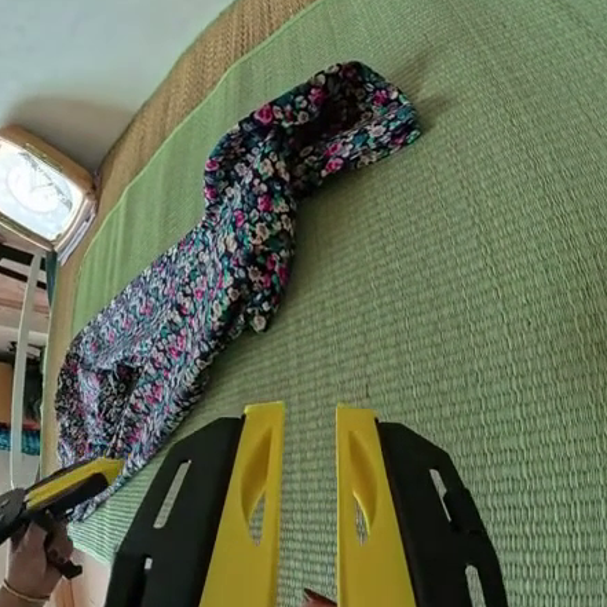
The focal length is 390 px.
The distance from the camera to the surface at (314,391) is 252 mm.
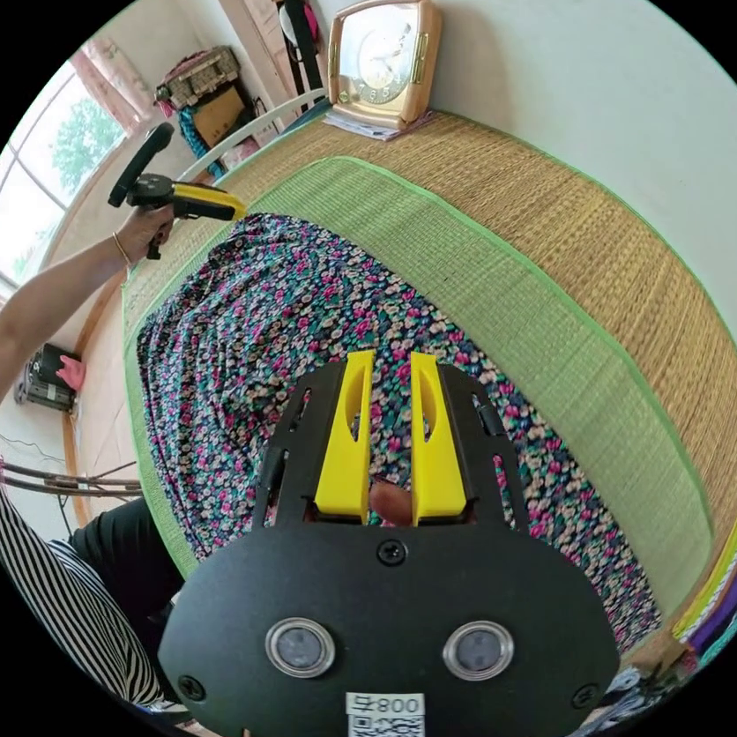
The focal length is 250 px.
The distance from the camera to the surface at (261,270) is 294 mm.
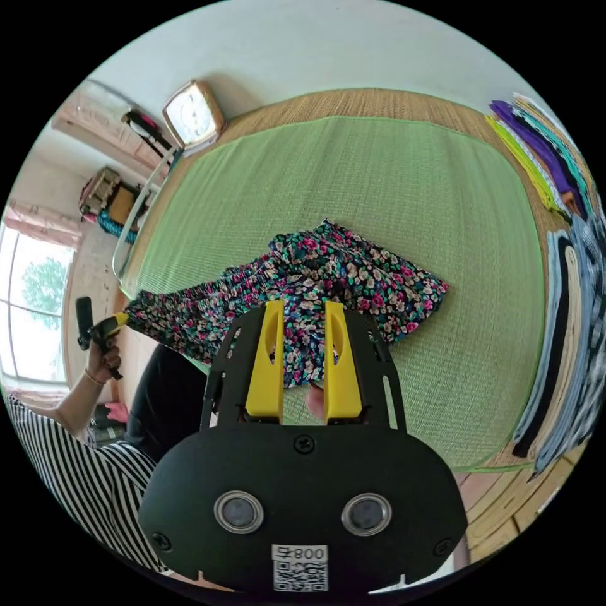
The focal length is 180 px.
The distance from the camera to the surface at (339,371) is 74 mm.
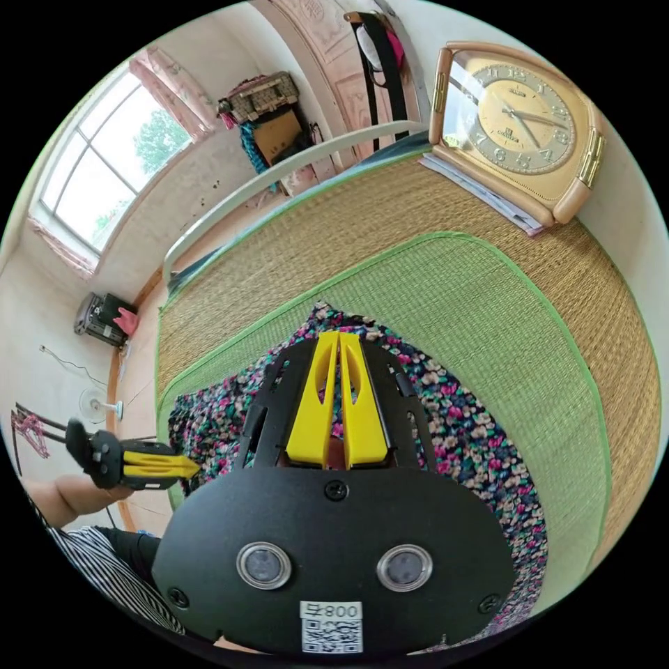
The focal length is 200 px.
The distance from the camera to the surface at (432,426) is 153 mm.
